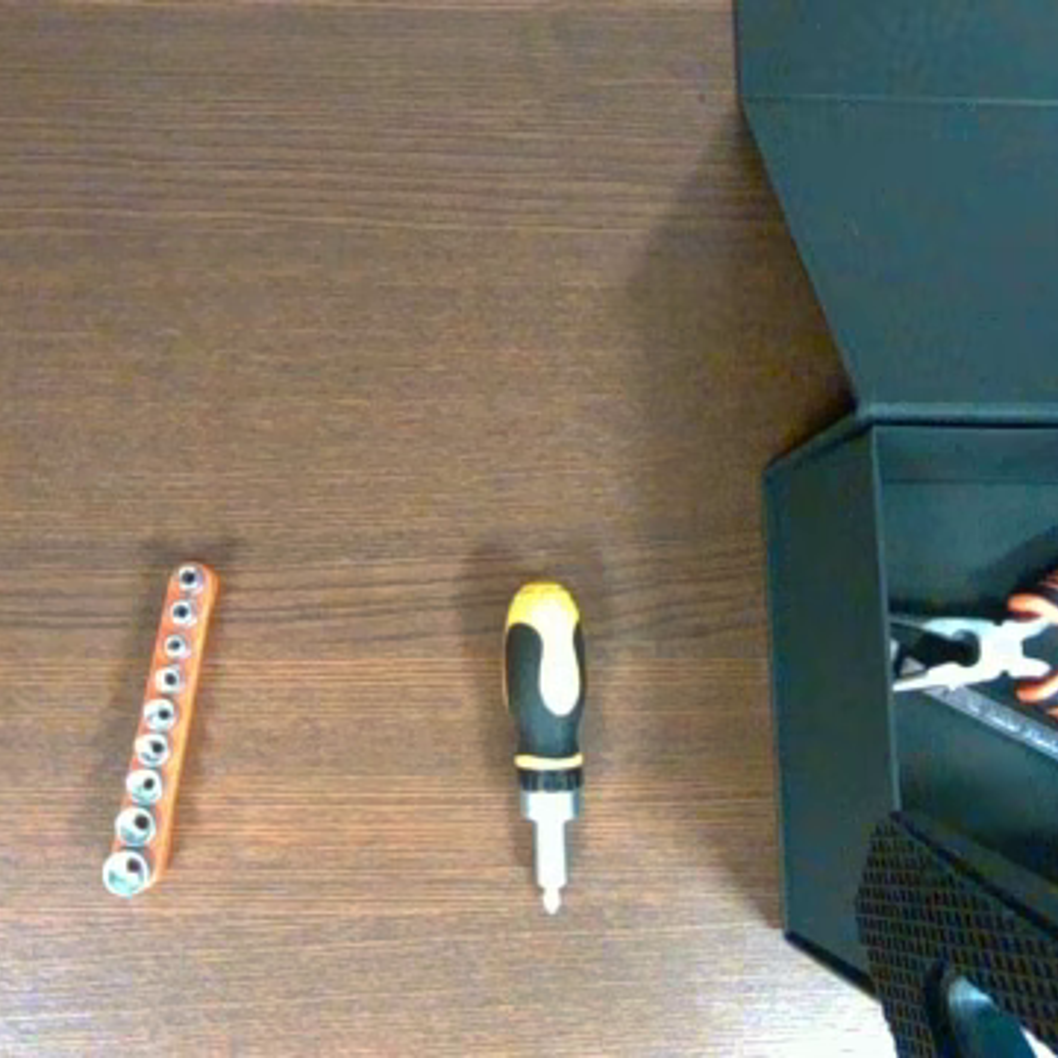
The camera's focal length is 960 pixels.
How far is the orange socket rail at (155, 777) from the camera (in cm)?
34.1
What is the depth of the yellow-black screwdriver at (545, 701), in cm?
35.4
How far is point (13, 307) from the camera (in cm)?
39.0
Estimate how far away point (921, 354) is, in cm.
32.0
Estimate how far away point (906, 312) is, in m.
0.333
